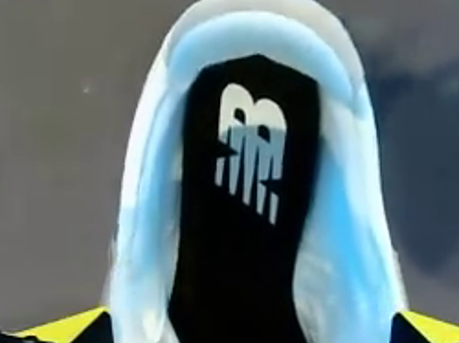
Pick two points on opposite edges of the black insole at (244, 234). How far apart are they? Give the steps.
Physical span ≈ 5.4 cm
Edges: (181, 234), (302, 235)
Apparent span = sqrt((302 - 181)^2 + (235 - 234)^2) = 121 px
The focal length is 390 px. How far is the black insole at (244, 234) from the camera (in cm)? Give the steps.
Distance = focal length * physical span / apparent span = 390 * 5.4 / 121 = 17.4 cm
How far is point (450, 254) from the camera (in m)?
0.226
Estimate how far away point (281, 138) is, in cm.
16.0
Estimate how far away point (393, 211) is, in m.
0.218
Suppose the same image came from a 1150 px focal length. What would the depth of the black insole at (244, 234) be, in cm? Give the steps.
Distance = focal length * physical span / apparent span = 1150 * 5.4 / 121 = 51.3 cm
